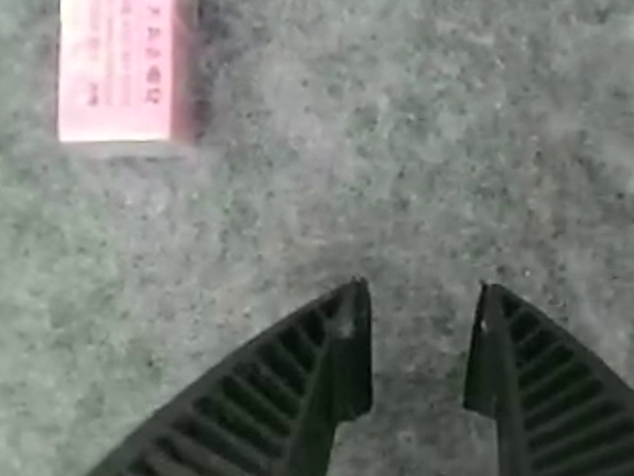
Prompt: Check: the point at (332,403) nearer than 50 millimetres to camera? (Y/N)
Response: N

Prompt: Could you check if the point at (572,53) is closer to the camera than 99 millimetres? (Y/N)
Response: N

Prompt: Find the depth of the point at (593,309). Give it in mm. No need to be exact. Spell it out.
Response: One hundred thirty-six millimetres

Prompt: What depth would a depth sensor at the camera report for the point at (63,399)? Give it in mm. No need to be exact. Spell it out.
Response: One hundred thirty-eight millimetres

